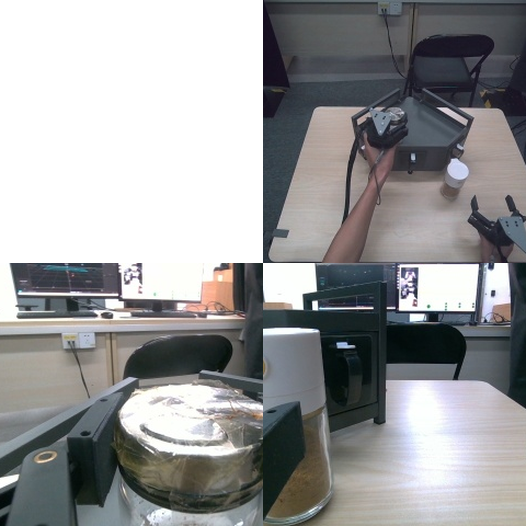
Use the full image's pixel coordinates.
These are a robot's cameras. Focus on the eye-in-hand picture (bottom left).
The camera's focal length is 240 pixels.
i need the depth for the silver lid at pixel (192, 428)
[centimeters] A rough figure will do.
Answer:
Approx. 8 cm.
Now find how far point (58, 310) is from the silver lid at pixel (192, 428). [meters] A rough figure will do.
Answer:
Approx. 1.74 m.
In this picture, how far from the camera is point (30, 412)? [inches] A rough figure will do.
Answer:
Approx. 59 in.
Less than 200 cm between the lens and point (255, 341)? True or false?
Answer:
True.
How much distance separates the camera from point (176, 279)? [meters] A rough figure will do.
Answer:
Approx. 1.61 m.
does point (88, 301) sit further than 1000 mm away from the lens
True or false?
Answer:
True.
